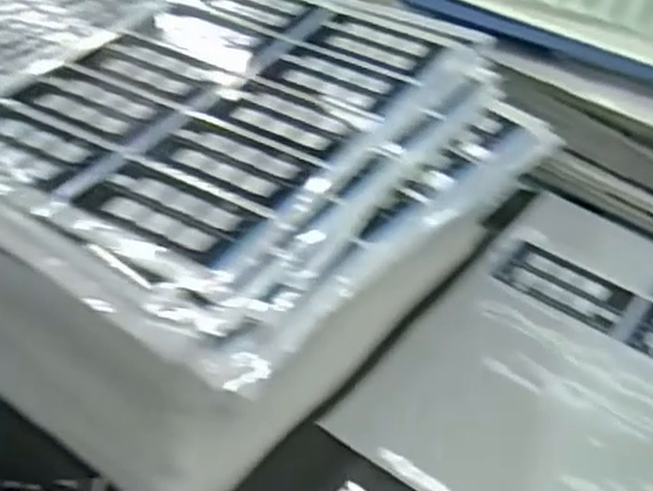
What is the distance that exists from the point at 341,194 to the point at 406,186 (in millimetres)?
42

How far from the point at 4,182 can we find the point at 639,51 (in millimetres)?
421

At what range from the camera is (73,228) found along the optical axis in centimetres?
39.1

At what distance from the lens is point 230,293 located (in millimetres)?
369

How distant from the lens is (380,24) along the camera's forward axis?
0.558m

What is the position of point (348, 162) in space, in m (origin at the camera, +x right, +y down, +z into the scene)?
(0.012, -0.044, 0.441)

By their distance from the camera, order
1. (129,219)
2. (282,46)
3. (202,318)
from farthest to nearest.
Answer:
(282,46), (129,219), (202,318)

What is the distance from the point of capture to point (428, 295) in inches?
19.76

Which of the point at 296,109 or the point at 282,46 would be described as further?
the point at 282,46

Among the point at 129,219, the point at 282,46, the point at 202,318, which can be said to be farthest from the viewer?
the point at 282,46

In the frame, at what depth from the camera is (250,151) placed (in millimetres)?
445

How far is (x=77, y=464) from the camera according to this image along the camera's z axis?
416 millimetres

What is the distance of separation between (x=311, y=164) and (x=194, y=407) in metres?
0.141

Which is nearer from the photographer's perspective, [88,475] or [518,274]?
[88,475]

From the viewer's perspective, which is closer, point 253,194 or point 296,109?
point 253,194

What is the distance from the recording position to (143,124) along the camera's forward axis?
46.1cm

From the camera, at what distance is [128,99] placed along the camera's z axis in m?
0.483

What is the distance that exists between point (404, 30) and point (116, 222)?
0.836ft

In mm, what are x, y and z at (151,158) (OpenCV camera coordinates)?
(-90, -44, 437)

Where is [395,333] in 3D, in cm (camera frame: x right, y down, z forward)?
(4.1, 5.2, 47.8)

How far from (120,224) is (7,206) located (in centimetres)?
5.5

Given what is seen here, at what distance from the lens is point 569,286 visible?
0.522 m

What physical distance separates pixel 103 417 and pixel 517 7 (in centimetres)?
41.3
